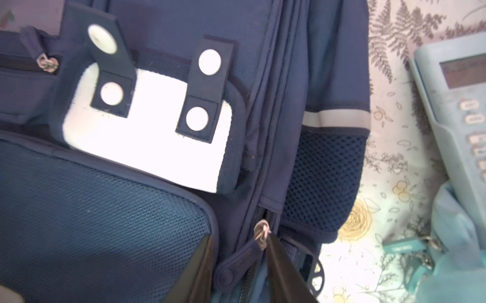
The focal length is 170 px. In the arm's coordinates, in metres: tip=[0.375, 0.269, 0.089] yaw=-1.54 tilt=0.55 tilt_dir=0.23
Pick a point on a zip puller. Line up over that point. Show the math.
Zip puller: pixel (48, 63)
Going straight down, the gripper lands at: (238, 243)
Offset right in the image ≈ -0.139 m
Offset up in the image ≈ 0.109 m
Image right, in the arm's axes = (cos(yaw), sin(yaw)) = (cos(-1.54), sin(-1.54)) = (0.031, -1.000)
Image up, in the arm's axes = (-sin(yaw), cos(yaw)) = (1.000, 0.031)
Move = offset right · image right + offset up · image up = -0.139 · (0.031, -1.000) + 0.109 · (1.000, 0.031) = (0.105, 0.142) m
New position = tip + move = (0.375, 0.269) + (0.105, 0.142) = (0.480, 0.411) m
Distance to move = √(0.105² + 0.142²) = 0.177 m
Lined up to begin with (within 0.02 m)? 0.177 ≥ 0.02, so no
